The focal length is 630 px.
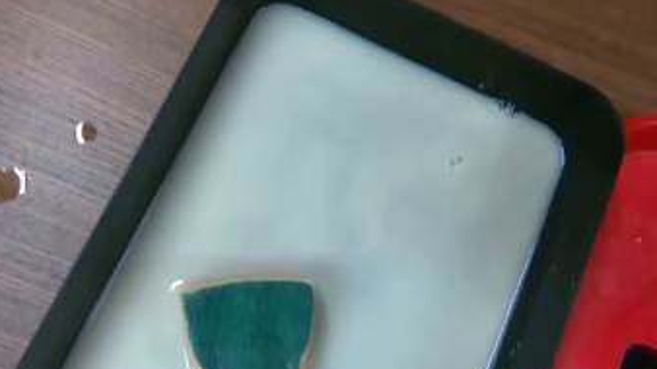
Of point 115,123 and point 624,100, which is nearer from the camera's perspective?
point 115,123

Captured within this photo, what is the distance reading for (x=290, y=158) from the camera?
29.9 centimetres

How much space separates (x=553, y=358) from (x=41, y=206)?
0.23m

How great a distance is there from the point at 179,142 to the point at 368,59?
101 mm

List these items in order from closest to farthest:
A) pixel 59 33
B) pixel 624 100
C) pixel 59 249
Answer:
pixel 59 249, pixel 59 33, pixel 624 100

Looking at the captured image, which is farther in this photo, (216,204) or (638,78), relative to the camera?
(638,78)

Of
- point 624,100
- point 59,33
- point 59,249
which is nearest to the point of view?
point 59,249

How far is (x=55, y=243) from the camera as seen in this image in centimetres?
28.1

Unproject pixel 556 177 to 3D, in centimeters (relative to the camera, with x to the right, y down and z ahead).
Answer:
(11.1, -0.4, 31.2)

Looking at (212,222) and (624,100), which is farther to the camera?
(624,100)

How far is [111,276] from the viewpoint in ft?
0.91

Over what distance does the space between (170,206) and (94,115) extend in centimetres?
5.9

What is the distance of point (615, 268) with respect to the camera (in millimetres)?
309

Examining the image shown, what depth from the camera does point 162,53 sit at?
0.31 meters

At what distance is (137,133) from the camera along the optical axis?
296 mm

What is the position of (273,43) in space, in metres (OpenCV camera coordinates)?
(-0.028, -0.070, 0.308)

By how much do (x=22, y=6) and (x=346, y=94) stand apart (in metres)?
0.17

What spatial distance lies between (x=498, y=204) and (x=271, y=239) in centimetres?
11.0

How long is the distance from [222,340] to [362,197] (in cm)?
9.4

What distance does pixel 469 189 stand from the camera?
306 mm

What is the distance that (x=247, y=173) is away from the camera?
0.29 metres

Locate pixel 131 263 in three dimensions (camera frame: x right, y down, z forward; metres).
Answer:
(-0.088, 0.035, 0.280)

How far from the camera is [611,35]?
13.32 inches
